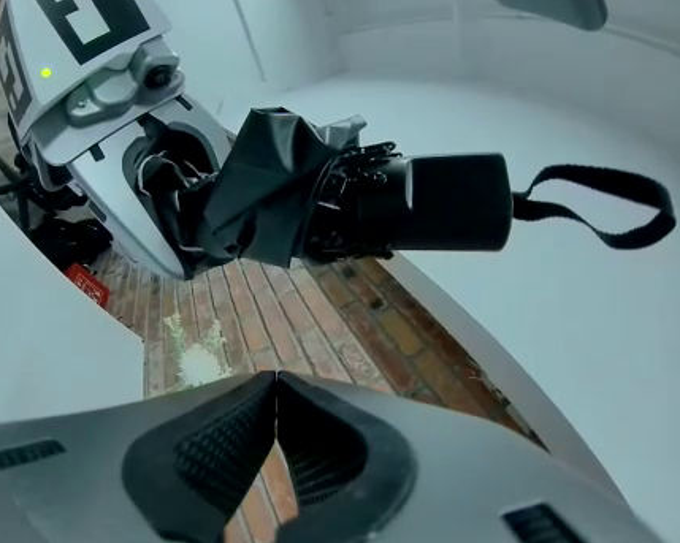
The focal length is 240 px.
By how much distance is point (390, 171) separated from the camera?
10.1cm

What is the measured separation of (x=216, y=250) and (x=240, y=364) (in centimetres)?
45.5

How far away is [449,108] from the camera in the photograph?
0.986 metres

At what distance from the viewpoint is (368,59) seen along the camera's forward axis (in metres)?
2.004

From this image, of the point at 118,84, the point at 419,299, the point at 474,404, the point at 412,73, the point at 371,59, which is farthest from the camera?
the point at 371,59

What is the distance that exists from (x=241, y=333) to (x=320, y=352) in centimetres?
20.2

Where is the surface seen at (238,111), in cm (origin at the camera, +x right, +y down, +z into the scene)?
(-95.3, -163.3, 197.0)

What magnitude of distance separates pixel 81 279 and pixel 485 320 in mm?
1131

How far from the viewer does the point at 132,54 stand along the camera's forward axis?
73 millimetres

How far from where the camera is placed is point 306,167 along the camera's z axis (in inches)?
3.61

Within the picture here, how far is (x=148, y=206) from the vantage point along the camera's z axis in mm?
108

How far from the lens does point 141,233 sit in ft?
0.348

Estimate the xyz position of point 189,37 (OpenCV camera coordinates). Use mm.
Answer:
(-1254, -2209, 1340)

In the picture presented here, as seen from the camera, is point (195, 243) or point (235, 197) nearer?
point (235, 197)

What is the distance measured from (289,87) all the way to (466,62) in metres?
1.794

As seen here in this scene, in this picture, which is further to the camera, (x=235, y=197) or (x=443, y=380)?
(x=443, y=380)

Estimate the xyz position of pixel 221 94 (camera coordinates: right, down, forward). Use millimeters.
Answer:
(-1106, -1804, 1839)

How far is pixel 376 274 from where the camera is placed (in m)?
0.614

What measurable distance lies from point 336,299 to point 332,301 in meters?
0.012

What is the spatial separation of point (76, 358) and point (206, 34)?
2.778m

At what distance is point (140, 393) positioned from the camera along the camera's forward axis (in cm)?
42.0

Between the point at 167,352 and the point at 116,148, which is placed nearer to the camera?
the point at 116,148

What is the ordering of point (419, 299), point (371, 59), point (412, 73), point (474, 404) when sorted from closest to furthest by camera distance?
1. point (474, 404)
2. point (419, 299)
3. point (412, 73)
4. point (371, 59)
